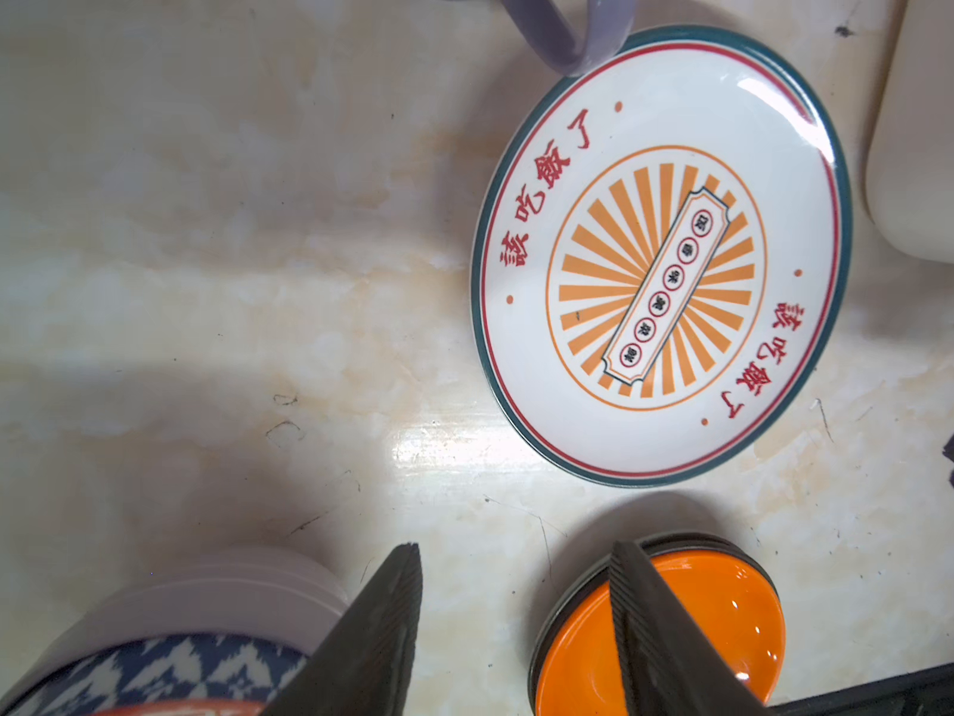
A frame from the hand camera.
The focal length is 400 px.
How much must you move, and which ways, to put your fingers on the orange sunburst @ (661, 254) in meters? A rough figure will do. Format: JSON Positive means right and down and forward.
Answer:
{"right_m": 0.07, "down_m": -0.04, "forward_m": 0.12}
